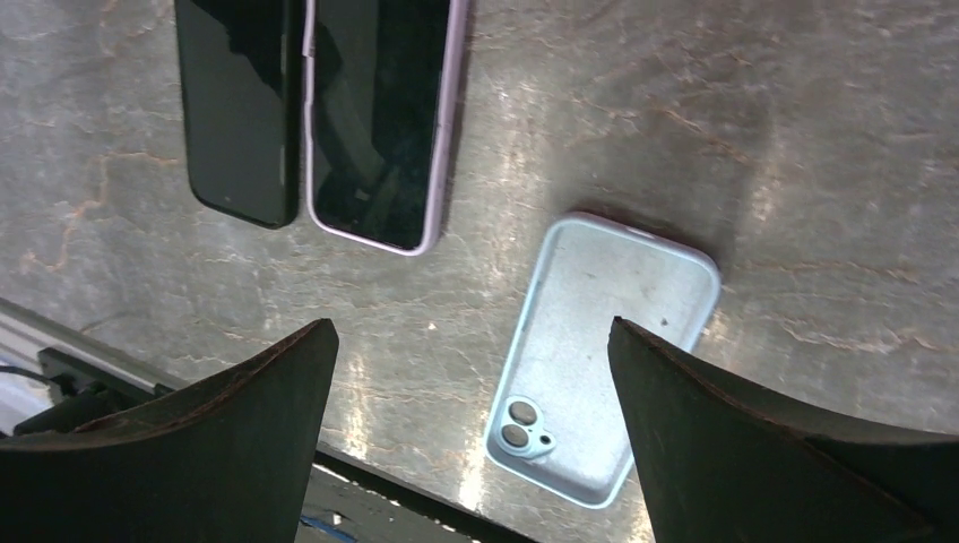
Q1. Tapping the black phone @ [238, 34] on its right edge sends it which way, toward the centre or away from the centre of the image?
A1. away from the centre

Q2. If this photo were placed immediately to the right of another photo, would the black phone @ [238, 34] be closer to the join than to this photo's outer edge?
A2. yes

